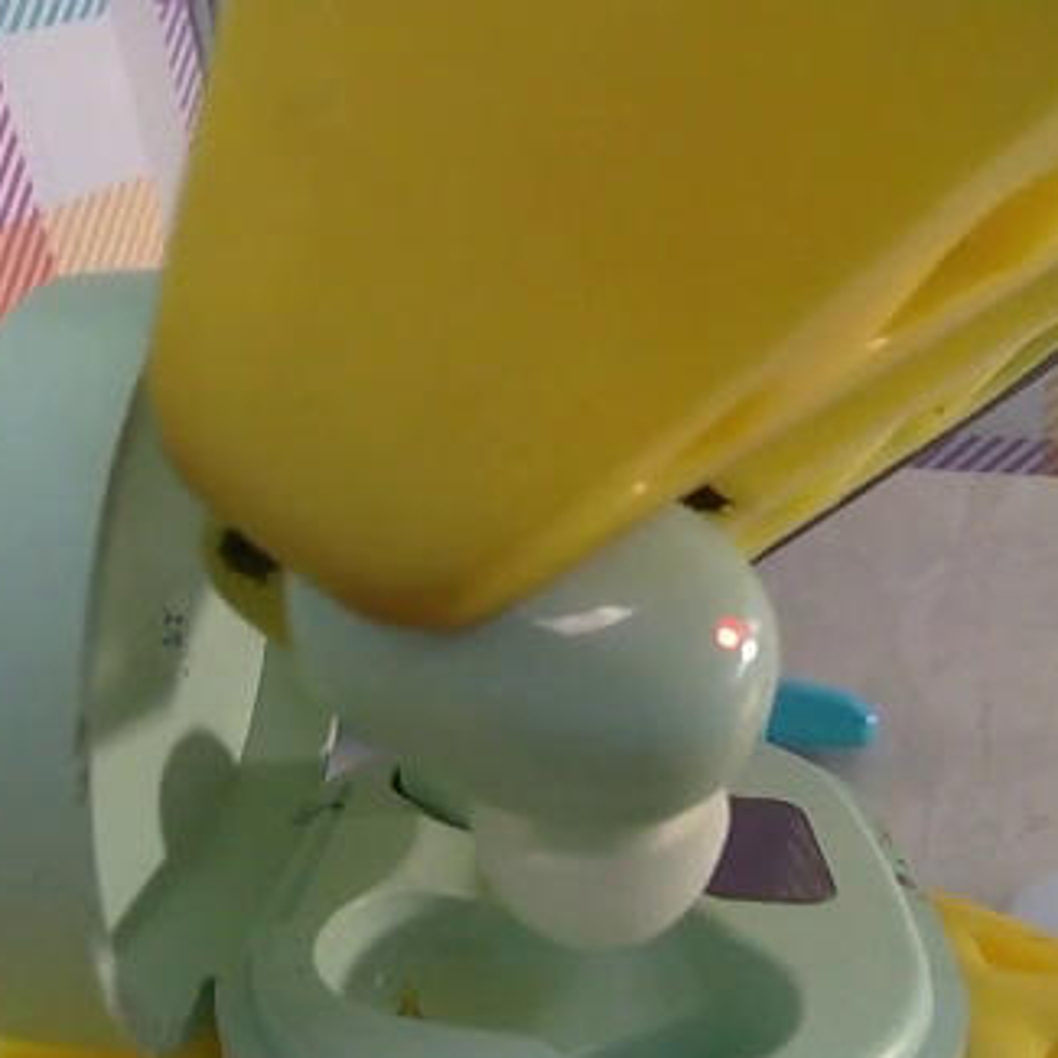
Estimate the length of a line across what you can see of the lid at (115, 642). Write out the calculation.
True size ≈ 3.5 cm
Edges: (92, 1042), (137, 275)
Size in the image = √((137 - 92)² + (1042 - 275)²) = 768 px
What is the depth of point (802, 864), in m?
0.073
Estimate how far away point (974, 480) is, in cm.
63.0
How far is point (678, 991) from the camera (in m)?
0.064
